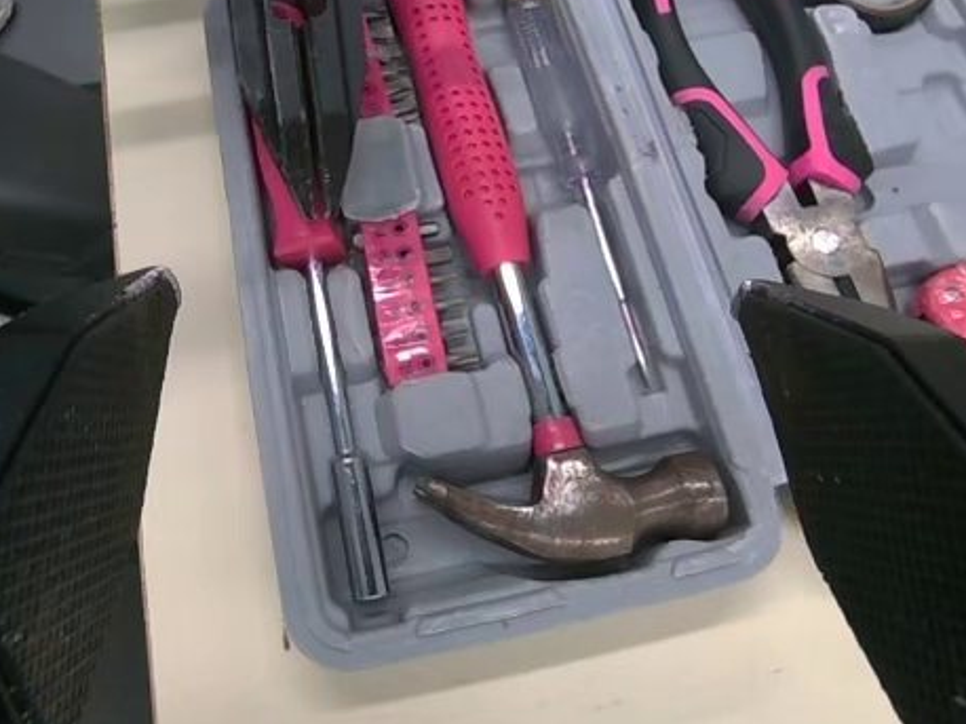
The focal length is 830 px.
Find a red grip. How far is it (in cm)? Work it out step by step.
Pixel: (467, 131)
Opposite edges: (428, 132), (497, 112)
Size in pixels = √((497 − 428)² + (132 − 112)²) = 72 px
Real size ≈ 2.2 cm
Depth = focal length × real size ÷ size in pixels = 830 × 2.2 ÷ 72 = 25.4 cm
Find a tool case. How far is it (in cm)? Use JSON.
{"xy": [962, 115], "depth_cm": 25.9}
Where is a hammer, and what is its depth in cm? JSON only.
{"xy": [589, 516], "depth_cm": 19.7}
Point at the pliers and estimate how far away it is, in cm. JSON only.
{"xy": [800, 205], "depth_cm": 24.0}
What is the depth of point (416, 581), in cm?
20.4
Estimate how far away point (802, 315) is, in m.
0.09
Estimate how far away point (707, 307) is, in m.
0.22
